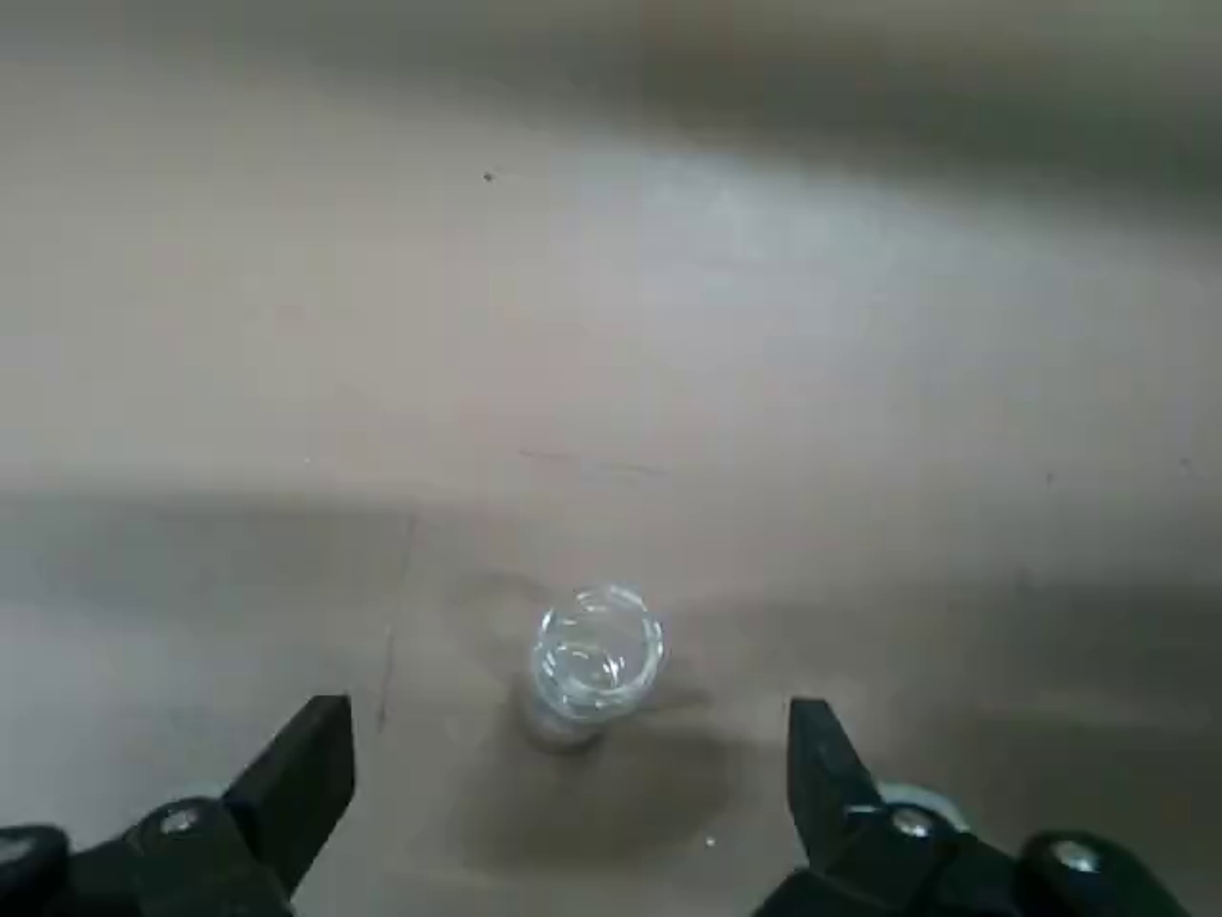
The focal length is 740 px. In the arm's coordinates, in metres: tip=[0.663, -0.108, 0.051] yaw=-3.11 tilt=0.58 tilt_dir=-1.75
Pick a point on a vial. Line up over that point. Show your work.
Vial: at (596, 654)
Going straight down, the gripper lands at: (563, 731)
Offset right in the image ≈ 0.008 m
Offset up in the image ≈ 0.020 m
Image right, in the arm's axes = (cos(yaw), sin(yaw)) = (cos(-3.11), sin(-3.11)) = (-1.000, -0.032)
Image up, in the arm's axes = (-sin(yaw), cos(yaw)) = (0.032, -1.000)
Move = offset right * image right + offset up * image up = 0.008 * (-1.000, -0.032) + 0.020 * (0.032, -1.000) = (-0.007, -0.020) m
New position = tip + move = (0.663, -0.108) + (-0.007, -0.020) = (0.656, -0.128) m
Distance to move = sqrt((-0.007)^2 + (-0.020)^2) = 0.021 m
Lined up before moving (within 0.02 m)? 0.021 >= 0.02, so no
